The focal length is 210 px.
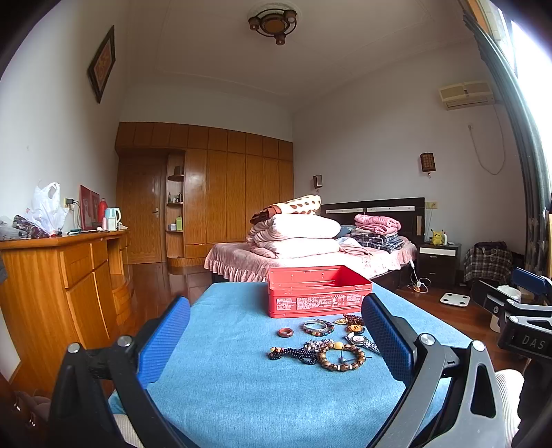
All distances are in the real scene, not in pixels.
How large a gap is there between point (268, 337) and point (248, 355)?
0.225ft

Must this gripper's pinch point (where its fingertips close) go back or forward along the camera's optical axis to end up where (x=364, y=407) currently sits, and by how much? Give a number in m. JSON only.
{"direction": "forward", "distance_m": 0.041}

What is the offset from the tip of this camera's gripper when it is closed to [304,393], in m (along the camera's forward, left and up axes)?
(0.079, -0.035, -0.164)

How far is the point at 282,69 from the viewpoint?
2811 mm

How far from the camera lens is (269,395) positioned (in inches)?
8.22

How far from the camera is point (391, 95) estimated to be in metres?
2.353

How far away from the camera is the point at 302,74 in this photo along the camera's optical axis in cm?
294.6

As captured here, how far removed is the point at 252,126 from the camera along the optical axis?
3.896m

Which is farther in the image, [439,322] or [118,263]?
[118,263]

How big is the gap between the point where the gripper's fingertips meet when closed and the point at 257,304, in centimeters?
42.8

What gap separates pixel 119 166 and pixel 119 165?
1.49 inches

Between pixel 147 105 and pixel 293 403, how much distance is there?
4.298 metres

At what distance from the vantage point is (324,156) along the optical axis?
12.072ft

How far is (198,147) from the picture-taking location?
11.077 feet

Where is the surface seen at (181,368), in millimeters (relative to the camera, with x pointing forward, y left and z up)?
(247, 140, -198)

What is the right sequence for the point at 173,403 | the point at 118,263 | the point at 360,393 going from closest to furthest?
1. the point at 173,403
2. the point at 360,393
3. the point at 118,263

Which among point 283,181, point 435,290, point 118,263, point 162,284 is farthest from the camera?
point 283,181

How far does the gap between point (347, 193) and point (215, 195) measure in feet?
7.435

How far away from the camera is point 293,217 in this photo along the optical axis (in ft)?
5.018

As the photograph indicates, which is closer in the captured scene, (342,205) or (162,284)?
(162,284)

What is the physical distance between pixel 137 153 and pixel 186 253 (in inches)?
81.78

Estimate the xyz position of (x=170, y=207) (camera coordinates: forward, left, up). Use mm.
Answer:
(3444, 1887, 492)

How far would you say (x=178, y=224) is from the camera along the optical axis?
3.406m

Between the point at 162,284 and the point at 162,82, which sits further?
the point at 162,82

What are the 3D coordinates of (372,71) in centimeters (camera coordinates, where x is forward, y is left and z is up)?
(251.5, -163.5, 277.0)

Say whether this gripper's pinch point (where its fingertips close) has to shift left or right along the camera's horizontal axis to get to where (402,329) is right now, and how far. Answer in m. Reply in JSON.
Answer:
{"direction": "right", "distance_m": 0.053}

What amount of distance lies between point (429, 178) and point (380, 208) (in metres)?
0.862
